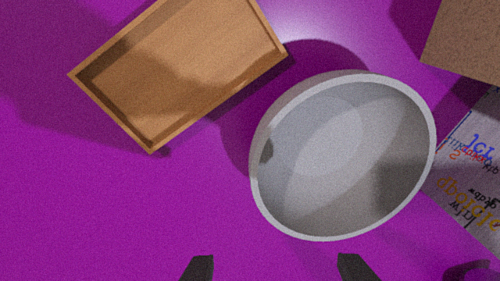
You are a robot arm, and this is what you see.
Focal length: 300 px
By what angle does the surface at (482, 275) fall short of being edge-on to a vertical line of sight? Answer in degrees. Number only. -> 0
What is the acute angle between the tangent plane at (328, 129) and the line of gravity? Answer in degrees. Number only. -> 90
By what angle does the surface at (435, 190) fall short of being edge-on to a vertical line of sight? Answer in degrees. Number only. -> 0
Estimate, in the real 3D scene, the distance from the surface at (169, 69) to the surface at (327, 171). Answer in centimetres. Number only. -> 14
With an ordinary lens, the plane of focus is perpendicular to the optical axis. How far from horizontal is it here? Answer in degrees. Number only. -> 27
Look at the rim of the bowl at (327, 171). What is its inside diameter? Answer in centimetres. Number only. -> 11
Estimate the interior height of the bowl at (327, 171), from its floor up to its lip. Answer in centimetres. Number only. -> 4
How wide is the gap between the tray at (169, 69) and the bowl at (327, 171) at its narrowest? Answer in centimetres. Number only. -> 2
